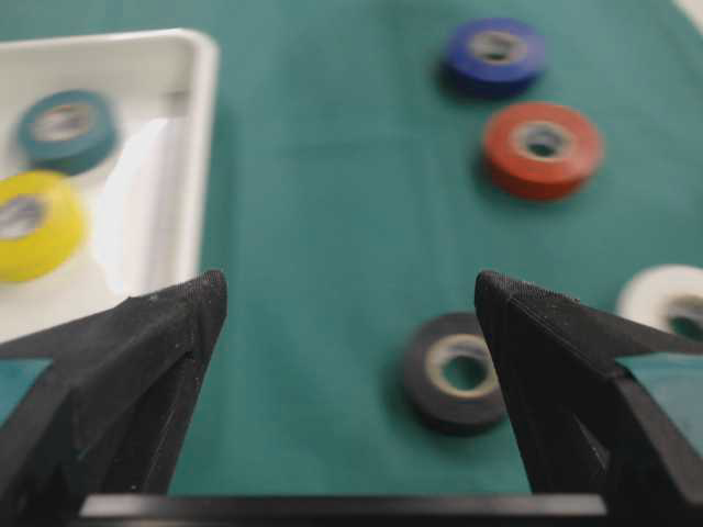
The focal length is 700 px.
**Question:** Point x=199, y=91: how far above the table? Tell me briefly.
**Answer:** Measured up from the table, point x=199, y=91 is at 0.040 m.

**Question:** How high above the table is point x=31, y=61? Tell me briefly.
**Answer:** Point x=31, y=61 is 0.031 m above the table.

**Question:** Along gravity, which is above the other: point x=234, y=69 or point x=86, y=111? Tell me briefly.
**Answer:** The one that's higher is point x=86, y=111.

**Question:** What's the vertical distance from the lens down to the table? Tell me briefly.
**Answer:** The camera is 0.364 m above the table.

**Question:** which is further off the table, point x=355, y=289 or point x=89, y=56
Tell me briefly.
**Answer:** Of point x=355, y=289 and point x=89, y=56, point x=89, y=56 is higher.

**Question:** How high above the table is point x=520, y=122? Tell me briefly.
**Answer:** Point x=520, y=122 is 0.019 m above the table.

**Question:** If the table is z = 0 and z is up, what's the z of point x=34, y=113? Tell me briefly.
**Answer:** Measured up from the table, point x=34, y=113 is at 0.020 m.

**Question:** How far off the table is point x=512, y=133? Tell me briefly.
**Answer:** Point x=512, y=133 is 0.019 m above the table.

